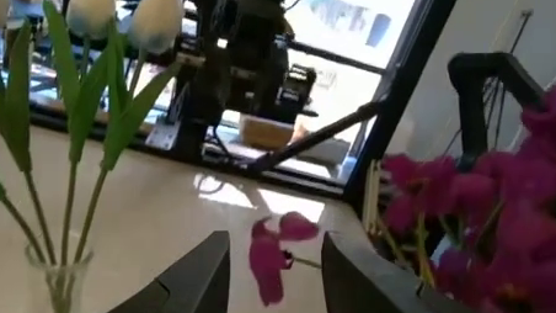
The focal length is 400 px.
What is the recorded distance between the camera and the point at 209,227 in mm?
624

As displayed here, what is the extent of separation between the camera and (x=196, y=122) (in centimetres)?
78.0

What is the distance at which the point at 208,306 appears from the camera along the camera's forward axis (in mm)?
73

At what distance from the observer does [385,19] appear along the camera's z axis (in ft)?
11.213

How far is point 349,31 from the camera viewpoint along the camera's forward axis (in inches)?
134.37

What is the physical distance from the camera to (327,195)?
0.878m

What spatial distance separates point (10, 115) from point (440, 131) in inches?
142.79

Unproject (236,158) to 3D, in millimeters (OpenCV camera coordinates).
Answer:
(-89, 5, 844)

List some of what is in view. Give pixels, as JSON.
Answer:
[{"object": "single purple bloom", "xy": [271, 250]}]

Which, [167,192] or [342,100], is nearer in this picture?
[167,192]

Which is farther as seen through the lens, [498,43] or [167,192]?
[498,43]

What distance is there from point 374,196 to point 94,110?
0.648 metres

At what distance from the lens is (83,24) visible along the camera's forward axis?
0.917ft

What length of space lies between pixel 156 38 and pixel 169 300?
253mm

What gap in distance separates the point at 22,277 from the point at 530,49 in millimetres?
3677

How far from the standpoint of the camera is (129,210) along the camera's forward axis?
0.590 m

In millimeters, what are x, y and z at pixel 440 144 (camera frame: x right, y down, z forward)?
(1384, -93, 3556)

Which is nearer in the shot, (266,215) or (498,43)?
(266,215)
